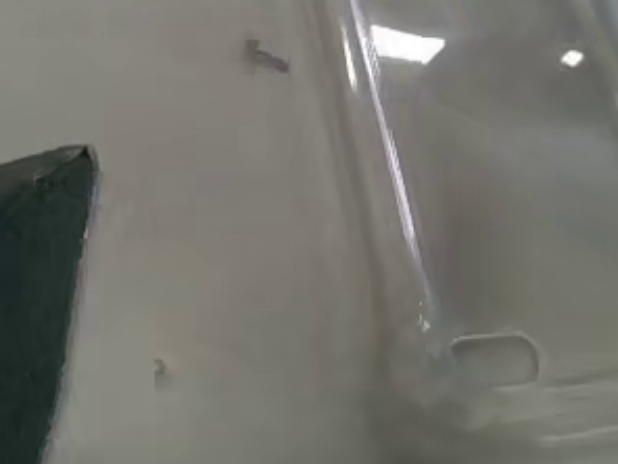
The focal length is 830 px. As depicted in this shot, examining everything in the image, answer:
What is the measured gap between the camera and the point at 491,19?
14.7 centimetres

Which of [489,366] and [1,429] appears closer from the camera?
[1,429]

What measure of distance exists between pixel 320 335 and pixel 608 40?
8.2cm

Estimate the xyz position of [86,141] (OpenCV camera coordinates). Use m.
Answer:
(-0.032, -0.013, 0.119)

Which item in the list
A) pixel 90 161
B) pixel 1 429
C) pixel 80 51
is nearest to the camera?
pixel 1 429

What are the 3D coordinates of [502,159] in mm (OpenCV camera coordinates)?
(32, -12, 136)

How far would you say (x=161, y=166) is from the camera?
4.74 inches

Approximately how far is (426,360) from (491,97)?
4.9 cm

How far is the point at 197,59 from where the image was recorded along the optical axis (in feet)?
0.423

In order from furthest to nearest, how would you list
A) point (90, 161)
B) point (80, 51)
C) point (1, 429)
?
point (80, 51) → point (90, 161) → point (1, 429)

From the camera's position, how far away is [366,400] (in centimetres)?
11.5

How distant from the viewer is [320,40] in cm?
13.6

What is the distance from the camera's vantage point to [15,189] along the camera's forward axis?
0.080m

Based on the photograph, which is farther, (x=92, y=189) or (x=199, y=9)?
(x=199, y=9)

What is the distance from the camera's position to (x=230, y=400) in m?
0.110

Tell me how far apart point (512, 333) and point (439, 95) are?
0.135 feet

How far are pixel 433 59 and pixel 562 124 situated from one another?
2.5cm

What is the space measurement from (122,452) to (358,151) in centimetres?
5.6

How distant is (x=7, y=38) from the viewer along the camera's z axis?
122 millimetres

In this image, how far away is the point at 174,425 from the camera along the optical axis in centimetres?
10.7

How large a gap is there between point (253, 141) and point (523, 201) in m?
0.044

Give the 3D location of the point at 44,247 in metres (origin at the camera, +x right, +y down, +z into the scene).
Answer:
(-0.027, 0.002, 0.084)

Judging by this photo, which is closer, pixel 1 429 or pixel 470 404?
pixel 1 429
